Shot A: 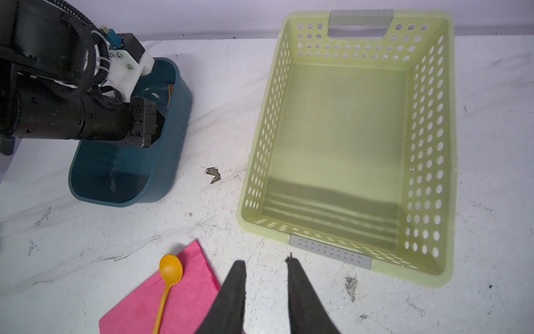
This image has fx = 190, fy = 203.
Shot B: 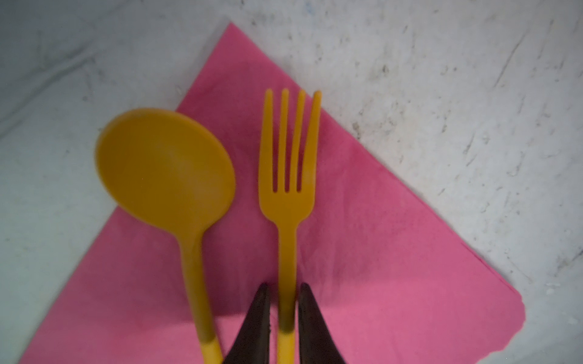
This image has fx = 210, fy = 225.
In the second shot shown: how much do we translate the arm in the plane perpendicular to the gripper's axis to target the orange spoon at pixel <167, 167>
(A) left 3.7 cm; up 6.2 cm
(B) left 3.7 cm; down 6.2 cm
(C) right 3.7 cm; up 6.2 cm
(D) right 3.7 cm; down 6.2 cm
(A) left 3.7 cm; up 6.2 cm
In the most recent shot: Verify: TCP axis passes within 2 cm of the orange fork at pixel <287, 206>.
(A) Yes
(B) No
(B) No
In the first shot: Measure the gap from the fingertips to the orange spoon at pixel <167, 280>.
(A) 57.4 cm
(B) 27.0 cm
(B) 27.0 cm
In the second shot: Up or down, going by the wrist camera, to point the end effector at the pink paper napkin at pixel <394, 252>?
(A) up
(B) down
(A) up
